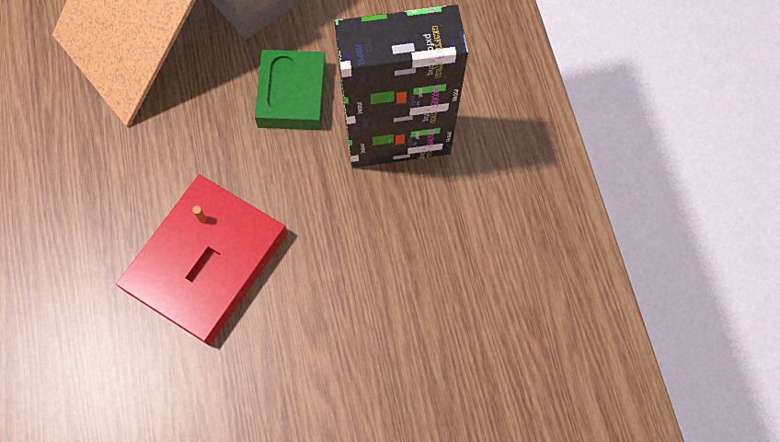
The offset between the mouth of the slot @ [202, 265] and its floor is 0.9 cm.
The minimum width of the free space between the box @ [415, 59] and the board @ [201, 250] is 7.5 cm.
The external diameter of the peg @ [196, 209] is 0.6 cm.
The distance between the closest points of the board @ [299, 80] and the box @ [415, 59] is 2.0 cm.
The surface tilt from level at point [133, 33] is 45°.
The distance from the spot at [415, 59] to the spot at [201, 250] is 22.8 cm.
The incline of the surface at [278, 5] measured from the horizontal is 90°.
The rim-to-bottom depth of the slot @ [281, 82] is 0.4 cm.
